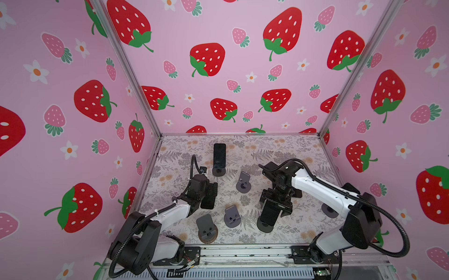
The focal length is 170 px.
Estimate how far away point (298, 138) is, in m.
1.215
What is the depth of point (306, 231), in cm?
82.2
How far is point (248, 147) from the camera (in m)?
1.161
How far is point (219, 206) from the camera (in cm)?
90.2
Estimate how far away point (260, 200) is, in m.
0.717
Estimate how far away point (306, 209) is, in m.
0.890
